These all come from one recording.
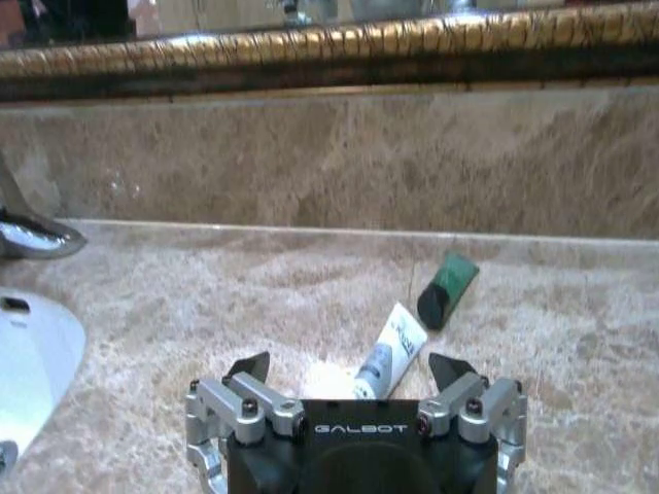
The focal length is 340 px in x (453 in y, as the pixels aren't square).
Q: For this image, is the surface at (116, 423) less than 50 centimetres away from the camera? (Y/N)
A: Y
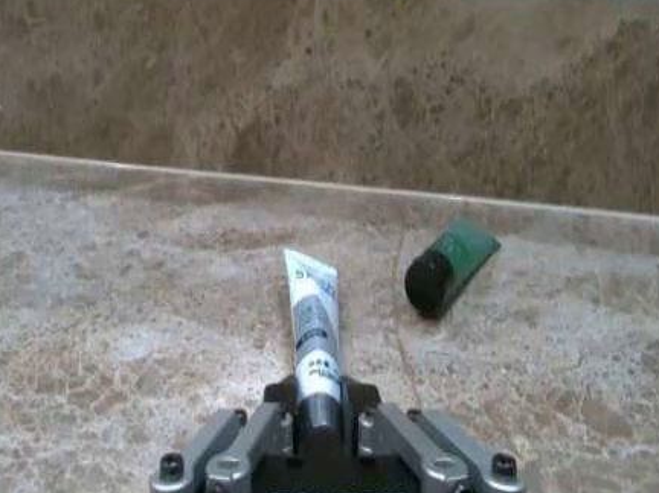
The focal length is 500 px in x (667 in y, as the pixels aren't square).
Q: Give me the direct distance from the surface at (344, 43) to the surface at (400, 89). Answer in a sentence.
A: They're about 5.0 centimetres apart.
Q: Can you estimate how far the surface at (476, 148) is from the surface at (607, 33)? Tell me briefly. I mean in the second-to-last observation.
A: 12.8 centimetres or so.
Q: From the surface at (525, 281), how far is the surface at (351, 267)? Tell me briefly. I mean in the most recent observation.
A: About 10.8 centimetres apart.
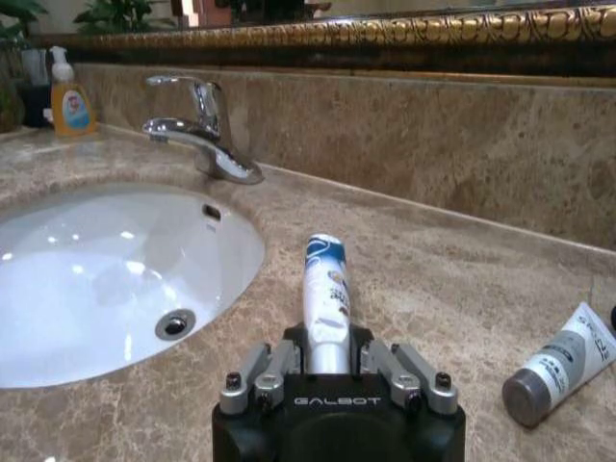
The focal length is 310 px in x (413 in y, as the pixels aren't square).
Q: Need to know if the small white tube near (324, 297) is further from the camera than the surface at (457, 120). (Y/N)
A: N
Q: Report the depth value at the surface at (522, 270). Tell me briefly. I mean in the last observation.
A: Maybe 30.4 centimetres.
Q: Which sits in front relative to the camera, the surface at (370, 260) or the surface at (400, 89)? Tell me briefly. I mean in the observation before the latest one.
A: The surface at (370, 260).
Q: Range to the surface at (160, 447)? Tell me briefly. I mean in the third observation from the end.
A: 22.5 centimetres or so.
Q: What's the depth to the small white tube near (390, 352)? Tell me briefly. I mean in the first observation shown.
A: Roughly 25.2 centimetres.
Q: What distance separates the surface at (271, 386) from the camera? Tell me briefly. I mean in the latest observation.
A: Estimated at 12.4 centimetres.
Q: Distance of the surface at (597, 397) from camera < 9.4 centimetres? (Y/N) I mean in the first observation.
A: N
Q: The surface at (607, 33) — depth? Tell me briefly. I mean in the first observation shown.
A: 30.2 centimetres from the camera.
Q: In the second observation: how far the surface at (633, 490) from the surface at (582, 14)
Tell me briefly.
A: Straight line: 24.6 centimetres.
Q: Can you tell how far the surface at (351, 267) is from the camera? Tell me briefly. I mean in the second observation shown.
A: About 32.4 centimetres from the camera.
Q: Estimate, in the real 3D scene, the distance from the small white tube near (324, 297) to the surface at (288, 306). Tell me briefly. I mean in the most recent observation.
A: ~6.2 centimetres
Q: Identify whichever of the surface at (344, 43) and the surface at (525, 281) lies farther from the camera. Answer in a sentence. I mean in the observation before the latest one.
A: My answer is the surface at (344, 43).
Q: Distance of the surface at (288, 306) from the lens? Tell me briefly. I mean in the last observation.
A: About 27.3 centimetres from the camera.
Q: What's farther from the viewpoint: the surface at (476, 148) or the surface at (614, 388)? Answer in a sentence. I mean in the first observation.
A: The surface at (476, 148), it's more distant.
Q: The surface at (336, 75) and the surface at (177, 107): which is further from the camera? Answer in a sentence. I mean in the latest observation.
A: The surface at (177, 107) sits farther back.
